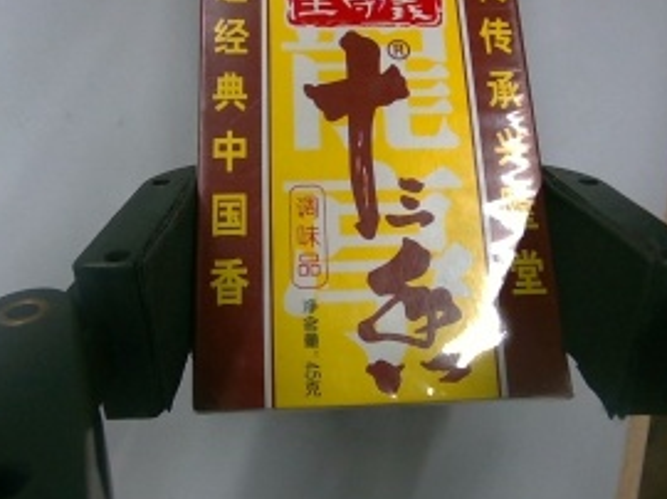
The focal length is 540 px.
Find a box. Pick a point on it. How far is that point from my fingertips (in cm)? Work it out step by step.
Where the fingertips would meet: pixel (357, 206), depth ≈ 10.8 cm
Box: pixel (371, 203), depth ≈ 8.3 cm
Ahead = object depth - fingertip depth = 8.3 - 10.8 = -2.5 cm
Right of the fingertips ≈ 0.1 cm
Down from the fingertips ≈ 0.1 cm
Total distance = √(ahead² + right² + down²) = √((-2.5)² + 0.1² + 0.1²) = 2.5 cm
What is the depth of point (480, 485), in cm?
11.5
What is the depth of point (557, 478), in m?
0.12
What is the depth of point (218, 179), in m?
0.08
